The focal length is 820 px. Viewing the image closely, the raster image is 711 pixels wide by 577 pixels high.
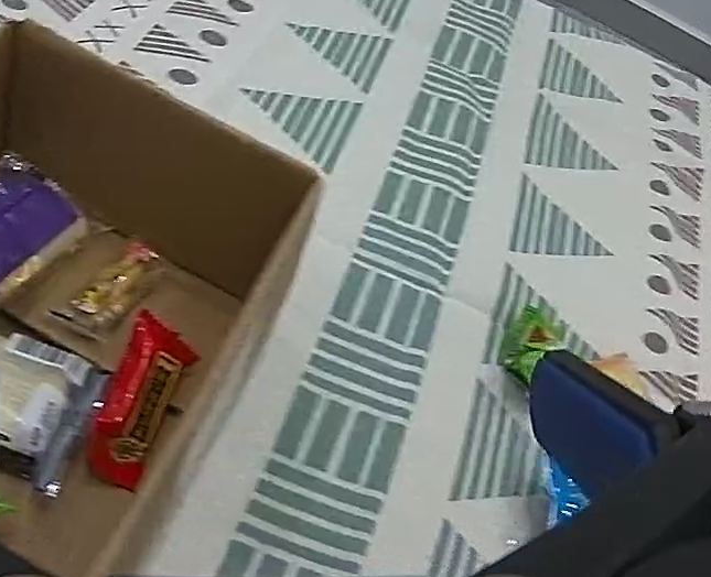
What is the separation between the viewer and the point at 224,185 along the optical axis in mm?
323

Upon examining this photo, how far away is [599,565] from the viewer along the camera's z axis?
0.231ft

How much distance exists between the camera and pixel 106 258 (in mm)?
353

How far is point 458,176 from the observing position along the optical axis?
481 mm

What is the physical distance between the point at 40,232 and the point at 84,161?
4.1 cm

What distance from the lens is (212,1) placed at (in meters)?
0.51

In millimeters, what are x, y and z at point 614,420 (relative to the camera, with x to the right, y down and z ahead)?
(37, 19, 112)

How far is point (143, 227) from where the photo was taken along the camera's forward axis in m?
0.36

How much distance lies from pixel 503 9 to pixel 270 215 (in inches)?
14.31

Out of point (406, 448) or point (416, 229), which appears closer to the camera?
point (406, 448)

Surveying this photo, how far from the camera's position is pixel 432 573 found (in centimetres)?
33.3

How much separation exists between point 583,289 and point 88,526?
29.9cm

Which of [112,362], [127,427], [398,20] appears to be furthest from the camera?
[398,20]

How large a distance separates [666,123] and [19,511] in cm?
51.3

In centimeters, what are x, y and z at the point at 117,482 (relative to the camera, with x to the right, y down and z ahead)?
(-8.8, 7.6, 29.8)

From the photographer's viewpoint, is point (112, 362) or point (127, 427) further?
point (112, 362)

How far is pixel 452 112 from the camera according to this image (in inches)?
20.30

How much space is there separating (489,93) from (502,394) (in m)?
0.23

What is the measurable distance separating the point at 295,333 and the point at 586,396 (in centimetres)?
27.0

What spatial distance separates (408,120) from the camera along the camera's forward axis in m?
0.50

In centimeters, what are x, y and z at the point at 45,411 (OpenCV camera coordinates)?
(-10.9, 4.6, 27.7)

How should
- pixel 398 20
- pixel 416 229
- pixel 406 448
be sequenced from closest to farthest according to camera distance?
pixel 406 448 → pixel 416 229 → pixel 398 20
